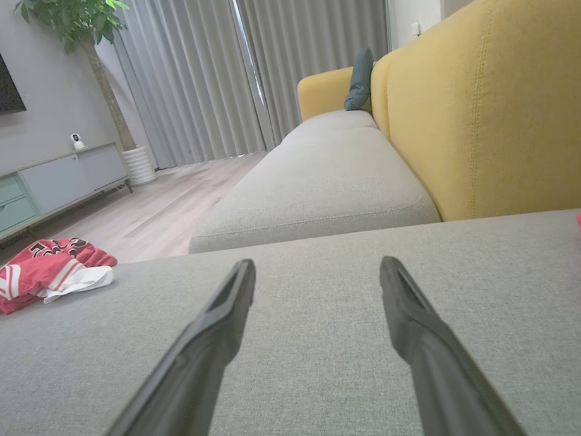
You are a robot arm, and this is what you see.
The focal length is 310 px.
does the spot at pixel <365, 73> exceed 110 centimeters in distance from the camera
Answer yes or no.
Yes

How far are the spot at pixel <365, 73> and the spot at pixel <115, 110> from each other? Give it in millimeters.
Approx. 2557 millimeters

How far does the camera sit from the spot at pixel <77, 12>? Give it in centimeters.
Approx. 286.0 centimeters

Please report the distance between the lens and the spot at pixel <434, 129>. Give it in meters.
Approx. 0.649 meters

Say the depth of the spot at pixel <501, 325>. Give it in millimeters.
Approx. 223 millimeters

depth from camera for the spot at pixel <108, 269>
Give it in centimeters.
Approx. 46.5 centimeters

